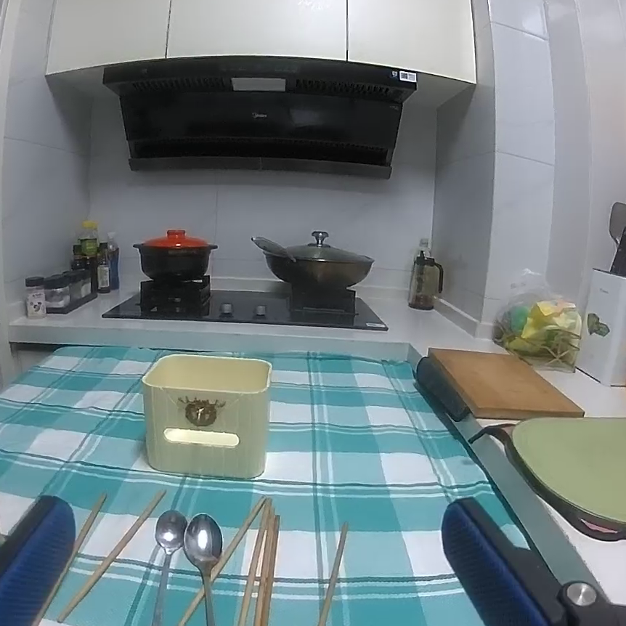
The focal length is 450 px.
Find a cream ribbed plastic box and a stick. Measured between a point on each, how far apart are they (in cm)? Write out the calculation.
Cream ribbed plastic box: pixel (205, 407), depth ≈ 54.1 cm
Stick: pixel (322, 622), depth ≈ 35.0 cm
Offset across the image ≈ 21.7 cm
Depth offset = 54.1 − 35.0 = 19.1 cm
Distance = √(offset across the image² + depth offset²) = √(21.7² + 19.1²) = 28.9 cm
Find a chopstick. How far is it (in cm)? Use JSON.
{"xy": [156, 498], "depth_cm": 51.7}
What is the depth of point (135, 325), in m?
1.073
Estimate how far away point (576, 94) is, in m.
0.750
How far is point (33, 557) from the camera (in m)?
0.084
